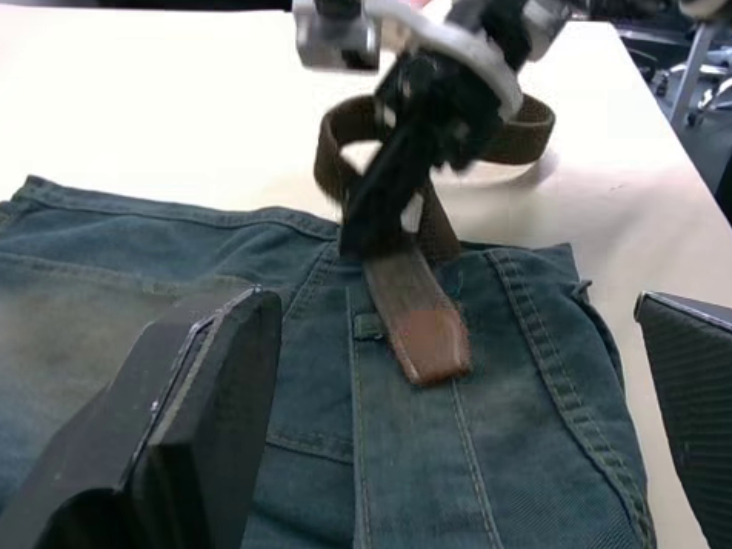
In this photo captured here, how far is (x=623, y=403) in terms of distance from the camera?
23.7 centimetres

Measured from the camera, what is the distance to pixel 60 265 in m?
0.343

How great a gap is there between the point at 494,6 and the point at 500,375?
6.36 inches

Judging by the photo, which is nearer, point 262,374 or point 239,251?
point 262,374

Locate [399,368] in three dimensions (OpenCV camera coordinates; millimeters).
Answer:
(14, 40, 259)

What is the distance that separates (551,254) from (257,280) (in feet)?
0.520

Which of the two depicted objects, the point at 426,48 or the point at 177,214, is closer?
the point at 426,48

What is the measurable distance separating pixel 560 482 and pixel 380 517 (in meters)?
0.066

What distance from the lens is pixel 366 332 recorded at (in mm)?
275

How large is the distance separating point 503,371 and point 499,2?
0.532ft

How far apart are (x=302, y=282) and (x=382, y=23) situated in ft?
0.421

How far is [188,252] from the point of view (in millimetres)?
349

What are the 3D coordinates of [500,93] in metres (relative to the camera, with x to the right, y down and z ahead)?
(0.060, -0.080, 0.267)

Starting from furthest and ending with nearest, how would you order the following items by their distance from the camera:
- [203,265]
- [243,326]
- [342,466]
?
[203,265], [342,466], [243,326]

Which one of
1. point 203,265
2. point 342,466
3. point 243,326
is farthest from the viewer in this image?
point 203,265

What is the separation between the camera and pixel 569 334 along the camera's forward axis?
263 millimetres

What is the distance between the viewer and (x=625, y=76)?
0.569m

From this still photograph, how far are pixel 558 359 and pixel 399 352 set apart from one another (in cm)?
6.9

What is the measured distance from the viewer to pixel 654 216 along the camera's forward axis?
1.232 feet

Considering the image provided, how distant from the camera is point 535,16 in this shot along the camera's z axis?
27.6cm

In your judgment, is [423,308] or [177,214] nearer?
[423,308]

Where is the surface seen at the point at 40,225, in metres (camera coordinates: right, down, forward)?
(-0.198, -0.030, 0.382)

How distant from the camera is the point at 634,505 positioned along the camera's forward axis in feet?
0.635
